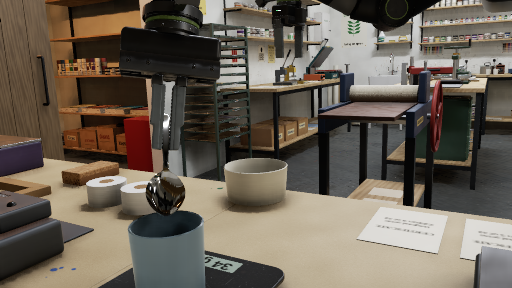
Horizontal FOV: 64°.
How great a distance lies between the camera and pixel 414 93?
226.2 centimetres

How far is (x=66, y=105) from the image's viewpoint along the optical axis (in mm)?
5777

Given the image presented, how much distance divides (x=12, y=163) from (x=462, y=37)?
6659 millimetres

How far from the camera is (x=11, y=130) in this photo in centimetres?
248.8

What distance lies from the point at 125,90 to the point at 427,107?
12.792 feet

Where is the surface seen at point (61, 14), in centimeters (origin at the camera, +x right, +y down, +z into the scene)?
(-260.3, -173.3, 548.4)

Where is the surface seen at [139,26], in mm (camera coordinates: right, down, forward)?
(-1379, -1391, 4851)

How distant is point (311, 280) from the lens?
1.546 feet

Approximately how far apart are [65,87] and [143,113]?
1914mm

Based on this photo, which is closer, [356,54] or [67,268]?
[67,268]

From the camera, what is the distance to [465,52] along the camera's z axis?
20.961 ft

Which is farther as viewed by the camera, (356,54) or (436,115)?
(356,54)

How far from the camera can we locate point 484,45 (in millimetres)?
6248

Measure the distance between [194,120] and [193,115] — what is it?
17.2 centimetres

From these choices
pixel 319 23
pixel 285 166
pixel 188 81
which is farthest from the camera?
pixel 319 23

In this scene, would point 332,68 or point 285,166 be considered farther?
point 332,68

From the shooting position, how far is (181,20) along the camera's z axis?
0.456 meters

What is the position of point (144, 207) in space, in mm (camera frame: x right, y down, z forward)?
(-190, 108, 699)

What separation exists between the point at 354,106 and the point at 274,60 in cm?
345.5

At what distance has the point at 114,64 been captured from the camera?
16.952 feet

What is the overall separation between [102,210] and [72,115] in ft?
18.203

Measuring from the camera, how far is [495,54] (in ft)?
20.337

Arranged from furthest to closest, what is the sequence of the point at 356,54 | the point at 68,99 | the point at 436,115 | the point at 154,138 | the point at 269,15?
the point at 356,54 > the point at 68,99 > the point at 269,15 > the point at 436,115 > the point at 154,138
